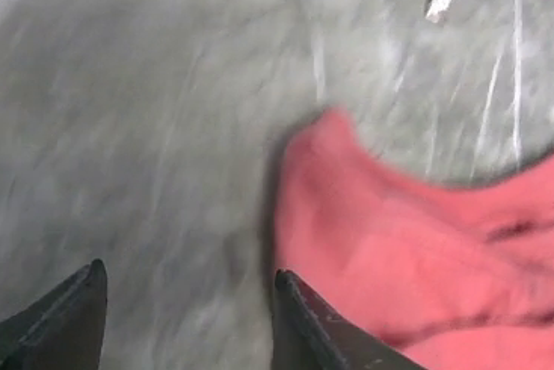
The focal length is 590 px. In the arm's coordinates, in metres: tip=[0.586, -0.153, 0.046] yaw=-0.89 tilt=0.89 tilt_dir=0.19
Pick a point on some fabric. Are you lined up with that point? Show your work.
Fabric: at (510, 286)
Going straight down, the gripper lands at: (149, 262)
Gap right in the image ≈ 0.141 m
Gap up in the image ≈ -0.020 m
Image right, in the arm's axes = (cos(yaw), sin(yaw)) = (cos(-0.89), sin(-0.89)) = (0.629, -0.777)
Image up, in the arm's axes = (-sin(yaw), cos(yaw)) = (0.777, 0.629)
Move = gap right * image right + gap up * image up = 0.141 * (0.629, -0.777) + (-0.020) * (0.777, 0.629) = (0.073, -0.122) m
Target = tip + move = (0.586, -0.153) + (0.073, -0.122) = (0.659, -0.275) m
Length of the move = sqrt(0.073^2 + (-0.122)^2) = 0.142 m
Lined up (within 0.02 m)? 0.142 >= 0.02, so no
